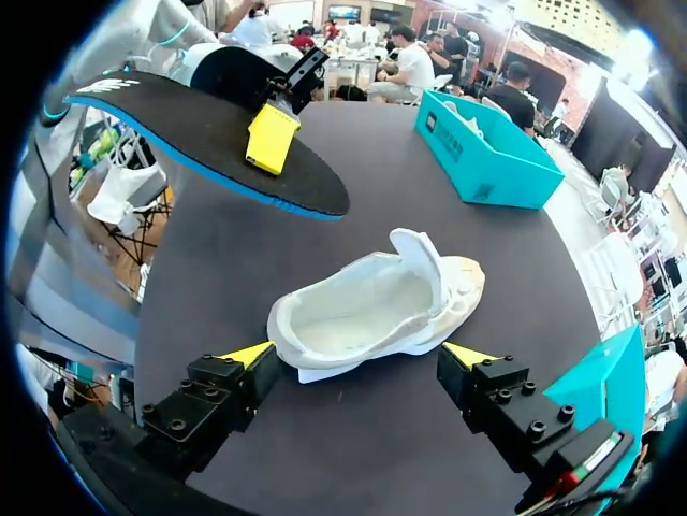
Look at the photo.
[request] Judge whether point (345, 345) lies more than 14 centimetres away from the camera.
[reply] Yes.
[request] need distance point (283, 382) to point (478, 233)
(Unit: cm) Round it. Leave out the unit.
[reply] 42
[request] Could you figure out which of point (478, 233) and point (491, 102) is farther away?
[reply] point (491, 102)
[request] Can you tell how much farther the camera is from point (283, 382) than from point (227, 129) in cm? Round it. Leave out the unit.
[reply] 15
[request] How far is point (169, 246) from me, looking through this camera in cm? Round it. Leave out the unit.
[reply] 32
